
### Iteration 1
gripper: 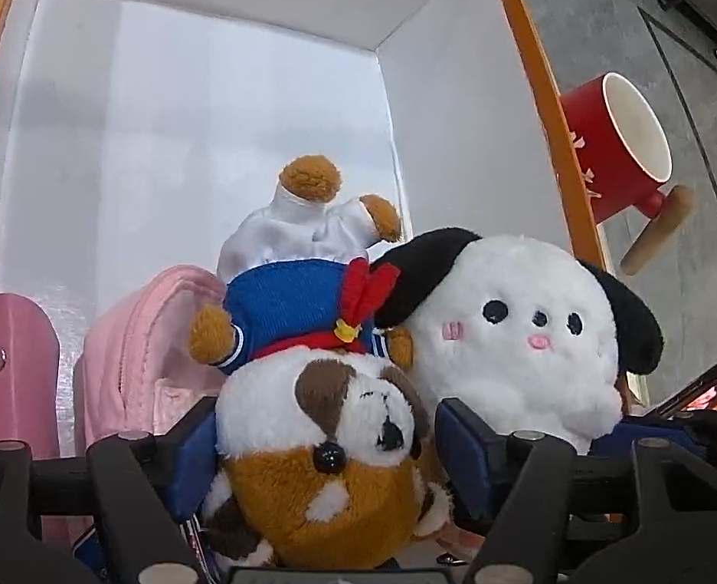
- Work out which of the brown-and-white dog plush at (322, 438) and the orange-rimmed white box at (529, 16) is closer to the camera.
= brown-and-white dog plush
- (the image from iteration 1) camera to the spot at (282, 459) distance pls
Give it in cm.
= 12.2

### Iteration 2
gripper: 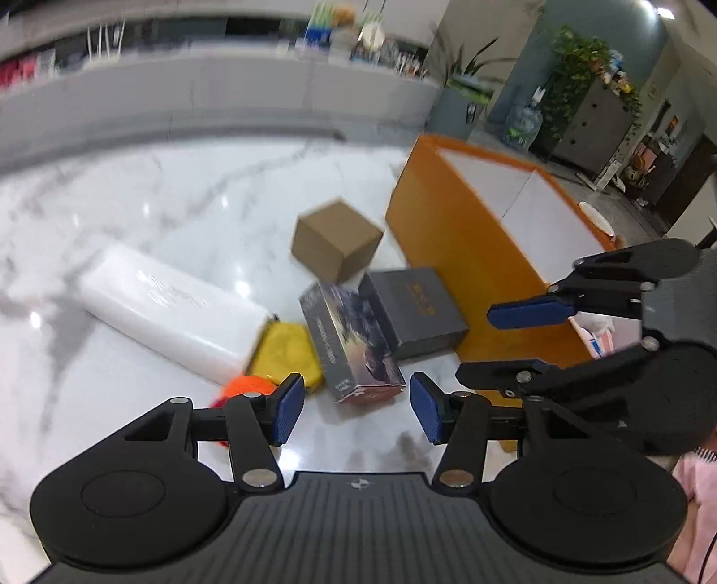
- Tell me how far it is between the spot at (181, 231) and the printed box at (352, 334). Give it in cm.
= 19.4
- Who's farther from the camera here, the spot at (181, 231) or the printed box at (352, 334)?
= spot at (181, 231)

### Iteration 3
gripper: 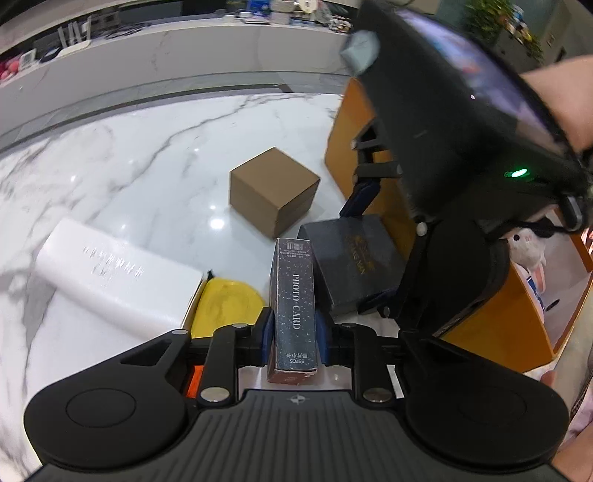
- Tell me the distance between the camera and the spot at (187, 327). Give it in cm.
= 16.6
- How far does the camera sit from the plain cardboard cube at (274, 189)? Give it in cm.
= 21.7
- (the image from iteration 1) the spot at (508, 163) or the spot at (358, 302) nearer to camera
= spot at (358, 302)
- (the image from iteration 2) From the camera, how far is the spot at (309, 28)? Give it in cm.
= 125.4

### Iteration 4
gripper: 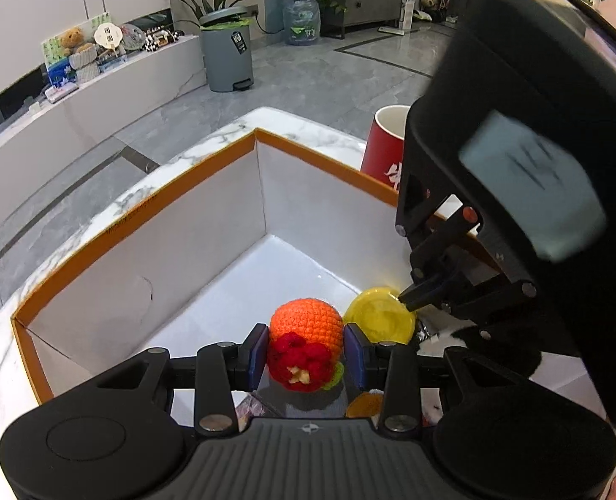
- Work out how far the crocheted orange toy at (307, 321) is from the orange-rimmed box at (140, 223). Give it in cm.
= 12.4
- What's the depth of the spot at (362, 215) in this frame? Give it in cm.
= 20.1
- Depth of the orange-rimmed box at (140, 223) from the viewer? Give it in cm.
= 18.0
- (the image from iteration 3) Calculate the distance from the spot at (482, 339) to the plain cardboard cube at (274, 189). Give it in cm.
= 19.4
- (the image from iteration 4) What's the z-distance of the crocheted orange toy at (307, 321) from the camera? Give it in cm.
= 13.8
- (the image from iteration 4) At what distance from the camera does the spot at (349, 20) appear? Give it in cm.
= 205.9
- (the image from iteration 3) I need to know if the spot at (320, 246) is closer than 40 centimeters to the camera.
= yes
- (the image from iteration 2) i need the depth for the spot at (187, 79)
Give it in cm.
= 106.3
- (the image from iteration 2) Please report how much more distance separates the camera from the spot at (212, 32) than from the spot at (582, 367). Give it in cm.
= 100.0
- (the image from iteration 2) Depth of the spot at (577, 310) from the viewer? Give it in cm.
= 15.8
